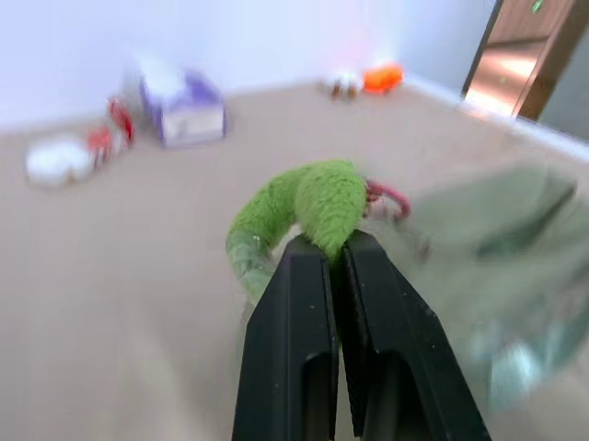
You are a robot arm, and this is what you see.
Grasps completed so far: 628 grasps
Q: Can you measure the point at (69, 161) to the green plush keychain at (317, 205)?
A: approximately 0.425 m
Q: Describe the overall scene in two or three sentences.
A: A dark two-fingered gripper holds a fuzzy green item above a pale beige surface, with a crumpled translucent bag-like item to the right. Blurry in the background are a purple and white tissue box, a white and red item, and a small white and orange item. A pale wall runs behind them, with a brown panel at the upper right.
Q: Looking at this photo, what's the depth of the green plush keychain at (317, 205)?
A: approximately 0.095 m
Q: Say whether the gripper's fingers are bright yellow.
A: No, they're dark.
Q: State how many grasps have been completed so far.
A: 628 grasps
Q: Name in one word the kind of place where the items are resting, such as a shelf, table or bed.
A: Table
